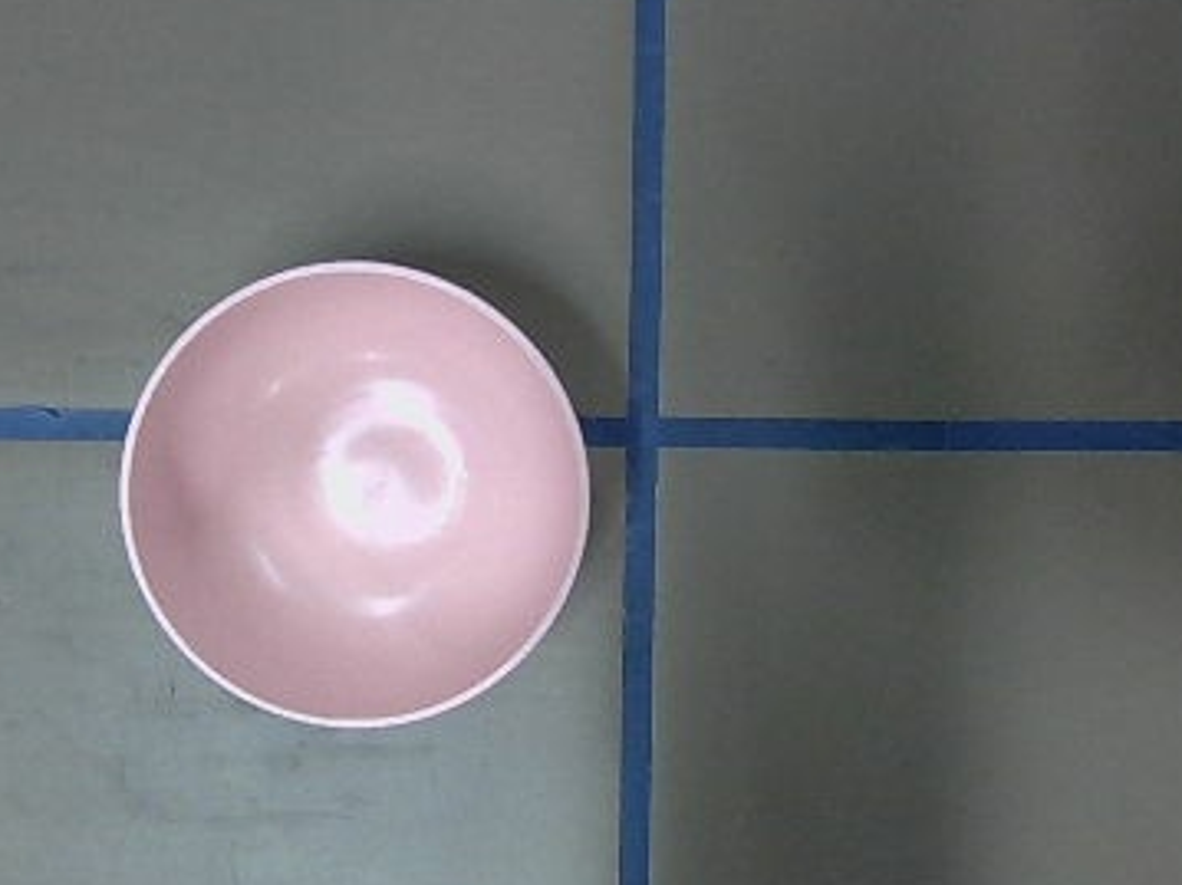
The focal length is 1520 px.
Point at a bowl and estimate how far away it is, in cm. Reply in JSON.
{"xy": [353, 495], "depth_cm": 48.7}
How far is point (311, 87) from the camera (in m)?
0.484
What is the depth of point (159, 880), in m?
0.502
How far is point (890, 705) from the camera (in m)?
0.498
